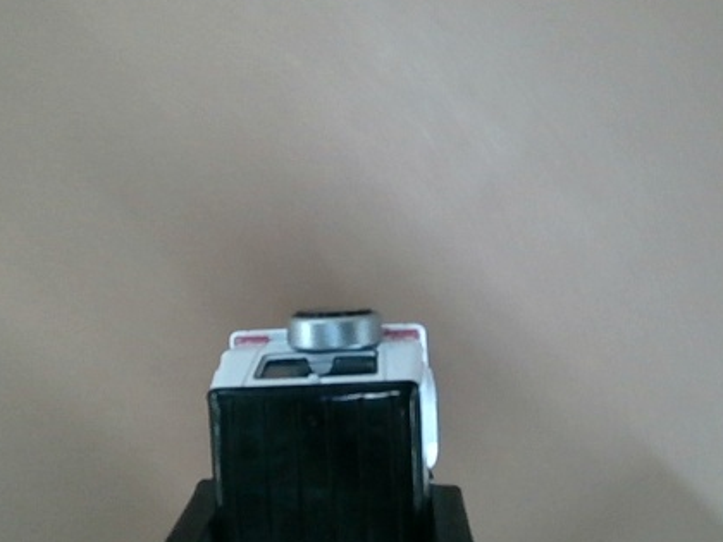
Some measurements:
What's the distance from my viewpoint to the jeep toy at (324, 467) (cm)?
About 13.3 cm.
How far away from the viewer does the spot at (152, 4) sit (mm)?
About 328 mm.
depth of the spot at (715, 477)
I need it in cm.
About 34.3 cm.
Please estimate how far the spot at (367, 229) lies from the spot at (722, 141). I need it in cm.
About 18.0 cm.
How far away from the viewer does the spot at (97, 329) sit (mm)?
About 351 mm.
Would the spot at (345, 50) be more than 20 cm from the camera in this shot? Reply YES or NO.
YES.
